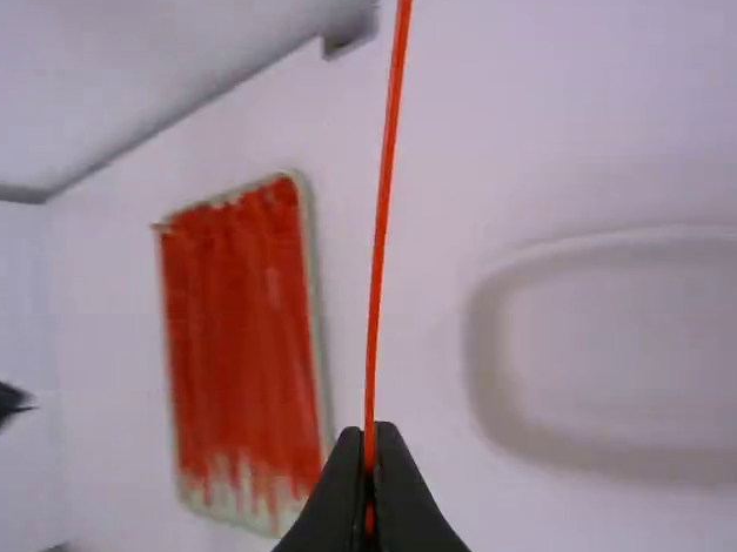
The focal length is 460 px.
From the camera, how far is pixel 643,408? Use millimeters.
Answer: About 285 mm.
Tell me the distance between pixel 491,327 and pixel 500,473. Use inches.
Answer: About 4.4 in.
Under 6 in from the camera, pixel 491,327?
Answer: Nope.
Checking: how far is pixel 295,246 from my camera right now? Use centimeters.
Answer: About 45.5 cm.
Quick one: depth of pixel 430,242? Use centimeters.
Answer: About 37.8 cm.
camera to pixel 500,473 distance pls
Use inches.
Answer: About 13.4 in.
